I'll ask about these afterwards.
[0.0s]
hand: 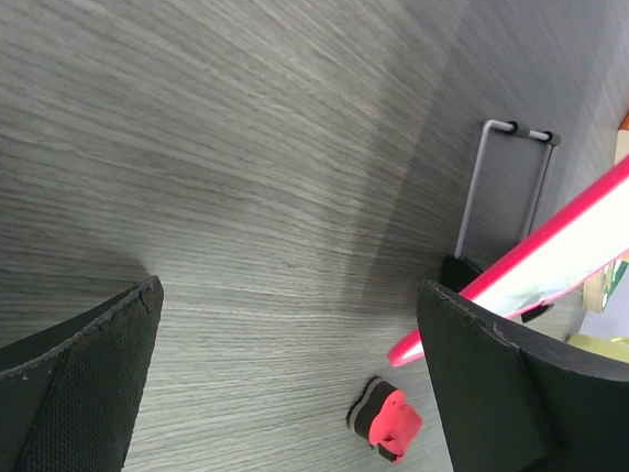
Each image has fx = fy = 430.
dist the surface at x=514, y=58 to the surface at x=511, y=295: 6.8 inches
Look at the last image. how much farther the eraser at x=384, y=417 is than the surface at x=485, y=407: 6.9 inches
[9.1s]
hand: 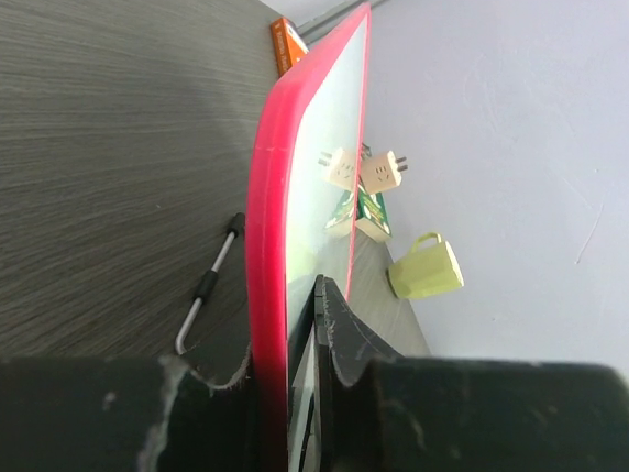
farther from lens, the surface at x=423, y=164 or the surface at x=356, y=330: The surface at x=423, y=164
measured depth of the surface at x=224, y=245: 13.3 inches
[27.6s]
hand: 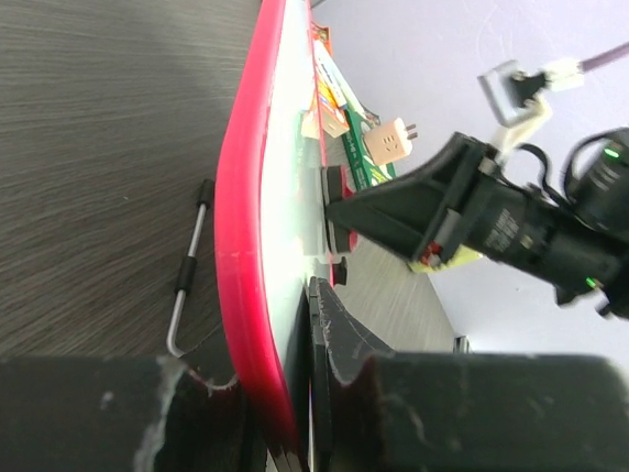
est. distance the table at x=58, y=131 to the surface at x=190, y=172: 4.1 inches
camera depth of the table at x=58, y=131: 9.6 inches
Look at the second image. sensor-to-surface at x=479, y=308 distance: 33.4 inches
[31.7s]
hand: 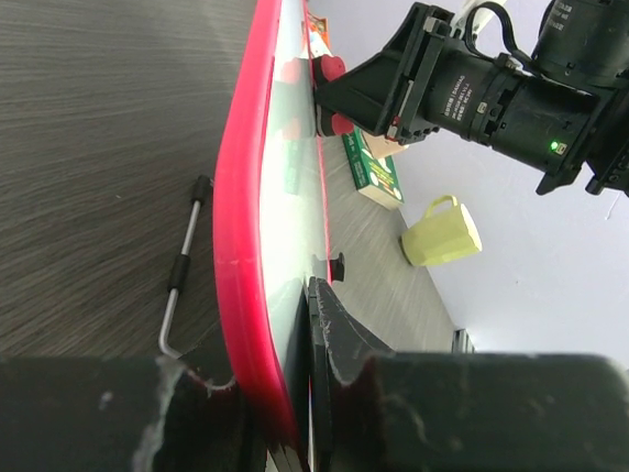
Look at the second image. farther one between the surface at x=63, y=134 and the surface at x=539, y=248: The surface at x=539, y=248
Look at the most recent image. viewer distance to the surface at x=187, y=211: 12.2 inches
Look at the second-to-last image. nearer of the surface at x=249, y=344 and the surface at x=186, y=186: The surface at x=249, y=344
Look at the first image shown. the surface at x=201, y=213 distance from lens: 6.2 inches
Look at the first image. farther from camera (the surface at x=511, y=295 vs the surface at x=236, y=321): The surface at x=511, y=295
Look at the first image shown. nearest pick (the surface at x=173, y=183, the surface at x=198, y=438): The surface at x=173, y=183
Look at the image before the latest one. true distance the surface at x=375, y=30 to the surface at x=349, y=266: 18.8 inches
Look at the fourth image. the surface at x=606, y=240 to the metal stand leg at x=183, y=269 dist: 29.1 inches
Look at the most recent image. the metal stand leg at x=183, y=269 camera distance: 11.1 inches
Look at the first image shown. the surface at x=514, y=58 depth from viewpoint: 11.7 inches
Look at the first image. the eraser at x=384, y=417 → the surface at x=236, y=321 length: 5.5 inches
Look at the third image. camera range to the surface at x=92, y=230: 9.4 inches
